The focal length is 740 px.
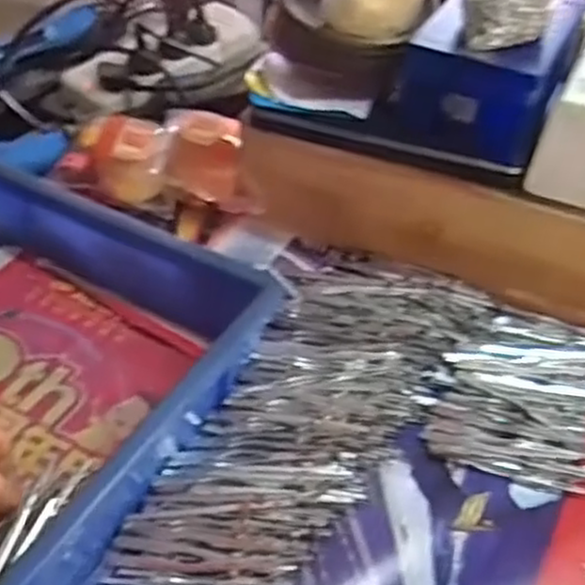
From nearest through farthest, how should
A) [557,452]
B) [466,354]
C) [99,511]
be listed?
[99,511]
[557,452]
[466,354]

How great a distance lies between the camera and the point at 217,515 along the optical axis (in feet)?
1.46

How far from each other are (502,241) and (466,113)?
0.11m

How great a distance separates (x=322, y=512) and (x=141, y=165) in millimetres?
347

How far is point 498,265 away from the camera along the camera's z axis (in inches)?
23.44

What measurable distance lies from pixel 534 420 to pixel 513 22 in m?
0.26

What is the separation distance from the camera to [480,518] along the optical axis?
0.47 m

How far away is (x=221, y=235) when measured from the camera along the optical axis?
667 millimetres

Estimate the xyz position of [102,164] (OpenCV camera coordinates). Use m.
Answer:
(-0.164, -0.109, 0.657)

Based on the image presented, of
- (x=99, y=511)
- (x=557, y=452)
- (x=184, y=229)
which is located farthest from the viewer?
(x=184, y=229)

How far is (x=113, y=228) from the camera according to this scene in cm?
56.9

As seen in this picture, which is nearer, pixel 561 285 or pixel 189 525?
pixel 189 525

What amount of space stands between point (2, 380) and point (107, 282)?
117 mm

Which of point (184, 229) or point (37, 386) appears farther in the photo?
point (184, 229)

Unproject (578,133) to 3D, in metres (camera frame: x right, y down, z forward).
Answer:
(0.191, -0.105, 0.510)

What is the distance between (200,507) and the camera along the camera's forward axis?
1.480ft

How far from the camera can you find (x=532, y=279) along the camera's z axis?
23.15 inches

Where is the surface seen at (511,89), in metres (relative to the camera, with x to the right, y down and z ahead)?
(0.141, -0.130, 0.498)

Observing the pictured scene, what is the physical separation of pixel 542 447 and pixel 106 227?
0.35 meters

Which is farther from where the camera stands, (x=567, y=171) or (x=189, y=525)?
(x=567, y=171)

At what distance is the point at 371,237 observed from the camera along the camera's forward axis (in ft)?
2.11

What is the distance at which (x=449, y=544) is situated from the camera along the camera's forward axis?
45.6cm

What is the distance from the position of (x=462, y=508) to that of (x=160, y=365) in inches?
9.40
